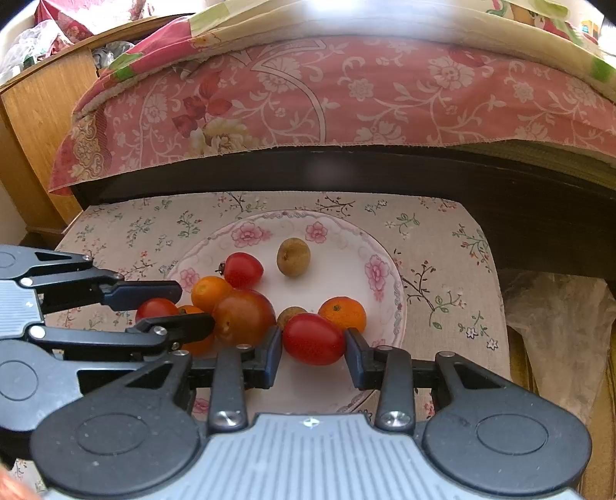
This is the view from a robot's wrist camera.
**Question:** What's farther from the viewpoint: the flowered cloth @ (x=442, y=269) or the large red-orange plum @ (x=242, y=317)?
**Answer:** the flowered cloth

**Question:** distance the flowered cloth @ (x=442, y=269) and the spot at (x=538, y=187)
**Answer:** 6.5 inches

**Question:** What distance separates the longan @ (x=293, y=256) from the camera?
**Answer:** 8.5 inches

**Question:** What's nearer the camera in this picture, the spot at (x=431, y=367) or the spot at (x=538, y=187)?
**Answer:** the spot at (x=431, y=367)

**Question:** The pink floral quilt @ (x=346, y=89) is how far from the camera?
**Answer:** 9.0 inches

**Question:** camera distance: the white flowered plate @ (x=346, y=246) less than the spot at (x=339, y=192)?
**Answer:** yes

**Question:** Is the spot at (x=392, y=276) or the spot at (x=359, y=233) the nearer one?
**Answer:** the spot at (x=392, y=276)

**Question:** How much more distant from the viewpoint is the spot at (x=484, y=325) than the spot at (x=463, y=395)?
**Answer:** 4.8 inches

